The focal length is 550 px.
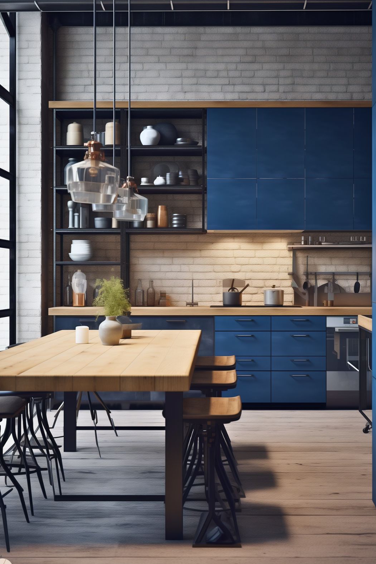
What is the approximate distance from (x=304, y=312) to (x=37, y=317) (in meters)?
2.71

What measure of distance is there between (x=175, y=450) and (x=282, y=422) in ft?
8.33

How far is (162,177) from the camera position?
19.0 feet

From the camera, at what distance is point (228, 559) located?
2.51 m

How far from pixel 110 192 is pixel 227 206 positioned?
301 cm

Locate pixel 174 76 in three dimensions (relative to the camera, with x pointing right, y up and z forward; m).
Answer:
(-0.15, 2.28, 6.11)

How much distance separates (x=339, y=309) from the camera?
17.9 feet

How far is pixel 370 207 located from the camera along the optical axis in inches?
225

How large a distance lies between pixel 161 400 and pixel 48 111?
3297mm

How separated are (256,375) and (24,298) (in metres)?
2.49

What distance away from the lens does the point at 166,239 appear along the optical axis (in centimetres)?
618

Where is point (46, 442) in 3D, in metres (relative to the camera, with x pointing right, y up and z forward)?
(-0.90, -1.02, 3.50)

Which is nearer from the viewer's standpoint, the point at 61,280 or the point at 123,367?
the point at 123,367

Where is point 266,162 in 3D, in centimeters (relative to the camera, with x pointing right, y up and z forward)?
(82, 125, 575)

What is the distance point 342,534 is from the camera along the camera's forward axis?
276cm

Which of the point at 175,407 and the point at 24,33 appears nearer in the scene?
the point at 175,407

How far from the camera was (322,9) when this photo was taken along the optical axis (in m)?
4.69

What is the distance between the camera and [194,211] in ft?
20.2

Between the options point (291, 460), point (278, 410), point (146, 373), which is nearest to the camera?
point (146, 373)

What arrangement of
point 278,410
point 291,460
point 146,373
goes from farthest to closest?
point 278,410 → point 291,460 → point 146,373

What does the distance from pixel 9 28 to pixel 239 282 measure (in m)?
3.56

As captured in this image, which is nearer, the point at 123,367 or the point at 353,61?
the point at 123,367

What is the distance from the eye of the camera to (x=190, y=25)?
6.08 m
